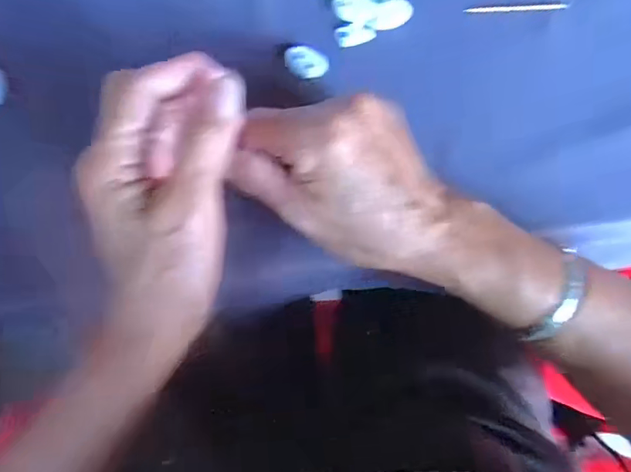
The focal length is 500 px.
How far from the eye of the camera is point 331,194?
0.229 meters

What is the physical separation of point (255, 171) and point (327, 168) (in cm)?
4.0

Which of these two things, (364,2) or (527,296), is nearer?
(527,296)

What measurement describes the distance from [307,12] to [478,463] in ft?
1.085

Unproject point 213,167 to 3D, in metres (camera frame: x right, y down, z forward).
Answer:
(-0.042, -0.028, 0.202)

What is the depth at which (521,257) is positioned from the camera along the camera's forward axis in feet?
0.831

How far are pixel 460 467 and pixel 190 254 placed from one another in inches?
11.16

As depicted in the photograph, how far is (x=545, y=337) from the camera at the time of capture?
0.831 ft

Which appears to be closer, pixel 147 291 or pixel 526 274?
pixel 147 291

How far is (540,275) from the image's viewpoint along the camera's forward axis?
0.828 ft

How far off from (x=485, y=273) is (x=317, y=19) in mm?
182

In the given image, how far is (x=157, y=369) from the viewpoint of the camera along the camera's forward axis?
0.212m

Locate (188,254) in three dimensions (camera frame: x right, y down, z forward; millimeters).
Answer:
(-52, 7, 199)

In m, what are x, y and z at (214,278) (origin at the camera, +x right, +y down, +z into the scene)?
(-0.046, 0.019, 0.220)

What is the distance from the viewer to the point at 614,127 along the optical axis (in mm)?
383

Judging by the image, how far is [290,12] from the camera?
31.3cm

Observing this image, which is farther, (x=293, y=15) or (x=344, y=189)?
(x=293, y=15)

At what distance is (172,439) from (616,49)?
0.401 meters

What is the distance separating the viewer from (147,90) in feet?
0.666

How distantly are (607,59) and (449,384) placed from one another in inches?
10.19

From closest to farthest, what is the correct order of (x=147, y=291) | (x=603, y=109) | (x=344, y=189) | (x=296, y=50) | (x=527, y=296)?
(x=147, y=291)
(x=344, y=189)
(x=527, y=296)
(x=296, y=50)
(x=603, y=109)

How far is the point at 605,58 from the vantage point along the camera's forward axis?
0.372 metres

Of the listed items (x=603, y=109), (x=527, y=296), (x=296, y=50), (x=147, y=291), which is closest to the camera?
(x=147, y=291)
